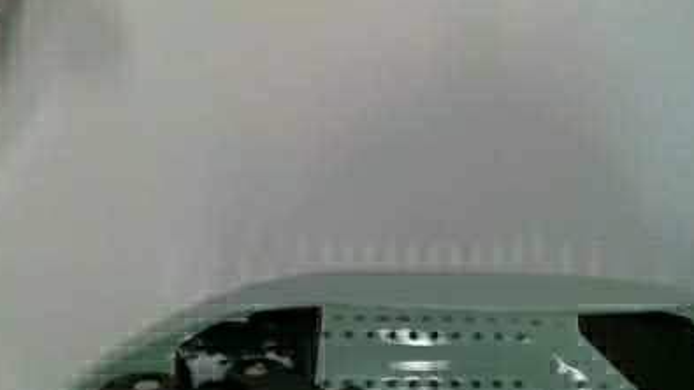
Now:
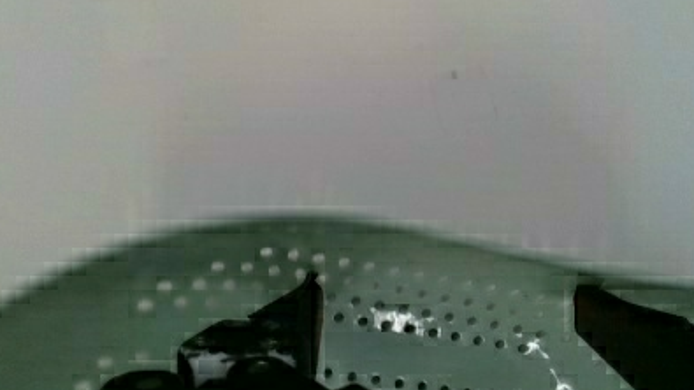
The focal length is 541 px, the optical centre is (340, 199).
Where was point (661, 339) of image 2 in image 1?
on the gripper
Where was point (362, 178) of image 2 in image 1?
hidden
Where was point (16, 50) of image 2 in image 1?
out of view
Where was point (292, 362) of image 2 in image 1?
on the gripper
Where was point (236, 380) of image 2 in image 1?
on the gripper
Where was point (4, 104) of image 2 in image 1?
out of view
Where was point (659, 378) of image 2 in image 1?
on the gripper
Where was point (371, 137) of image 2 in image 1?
hidden
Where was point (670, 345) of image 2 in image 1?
on the gripper
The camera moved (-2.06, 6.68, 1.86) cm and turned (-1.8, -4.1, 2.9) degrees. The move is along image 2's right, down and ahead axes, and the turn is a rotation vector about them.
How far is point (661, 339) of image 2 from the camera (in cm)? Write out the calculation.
Same point in image 1: it moves with the camera, so can't triangulate
Depth ≈ 12.9 cm
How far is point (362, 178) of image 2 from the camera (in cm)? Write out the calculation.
Same point in image 1: hidden, so can't triangulate
Depth ≈ 17.9 cm
